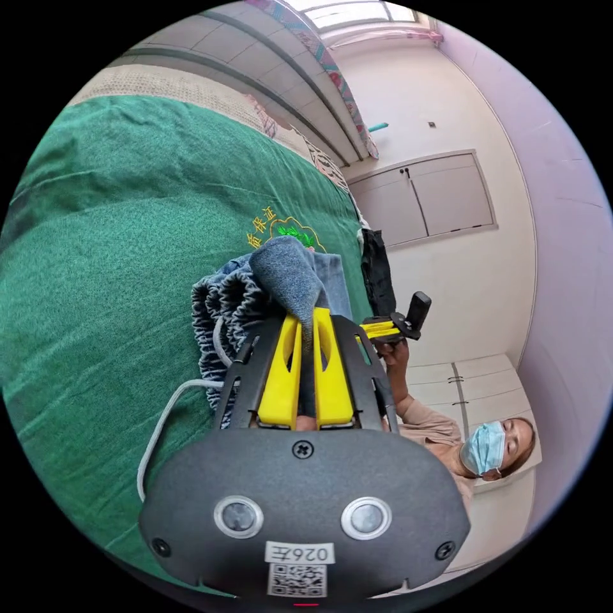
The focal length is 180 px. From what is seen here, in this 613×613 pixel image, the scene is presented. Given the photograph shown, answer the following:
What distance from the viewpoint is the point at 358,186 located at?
2.364m

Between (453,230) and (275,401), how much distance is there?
3307 millimetres

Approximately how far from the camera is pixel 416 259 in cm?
256.8

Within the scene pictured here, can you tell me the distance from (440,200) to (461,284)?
1.382m

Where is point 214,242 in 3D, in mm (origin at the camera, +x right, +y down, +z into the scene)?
(-156, -115, 260)

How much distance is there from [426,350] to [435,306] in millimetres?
906

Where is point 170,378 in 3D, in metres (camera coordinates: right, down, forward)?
(-0.158, 0.076, 0.160)

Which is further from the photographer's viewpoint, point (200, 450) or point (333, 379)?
point (333, 379)

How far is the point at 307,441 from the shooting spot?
49 mm

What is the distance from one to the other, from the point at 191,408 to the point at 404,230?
10.371 feet

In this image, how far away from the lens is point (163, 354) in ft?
0.531

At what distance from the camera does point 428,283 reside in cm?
260.0

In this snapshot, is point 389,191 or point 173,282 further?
point 389,191

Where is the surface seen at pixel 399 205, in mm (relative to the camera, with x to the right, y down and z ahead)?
(1408, -1653, 2291)

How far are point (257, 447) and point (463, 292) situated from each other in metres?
3.482

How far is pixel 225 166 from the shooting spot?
0.275 m

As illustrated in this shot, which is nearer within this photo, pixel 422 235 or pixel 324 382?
pixel 324 382

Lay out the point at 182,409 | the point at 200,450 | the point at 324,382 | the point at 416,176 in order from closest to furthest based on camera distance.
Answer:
the point at 200,450 → the point at 324,382 → the point at 182,409 → the point at 416,176

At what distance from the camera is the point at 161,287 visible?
0.177 meters

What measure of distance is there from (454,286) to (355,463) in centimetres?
339.3

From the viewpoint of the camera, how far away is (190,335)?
197 millimetres

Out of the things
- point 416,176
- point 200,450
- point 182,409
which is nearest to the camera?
point 200,450

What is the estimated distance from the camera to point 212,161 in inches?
9.76
